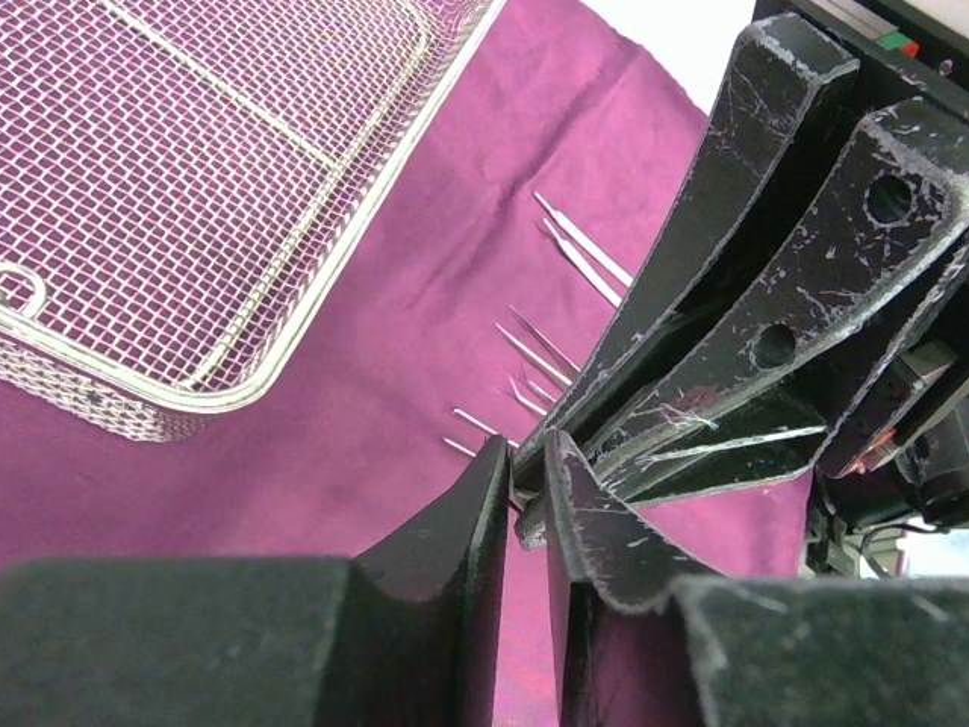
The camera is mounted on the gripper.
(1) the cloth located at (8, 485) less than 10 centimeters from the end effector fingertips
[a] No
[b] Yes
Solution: a
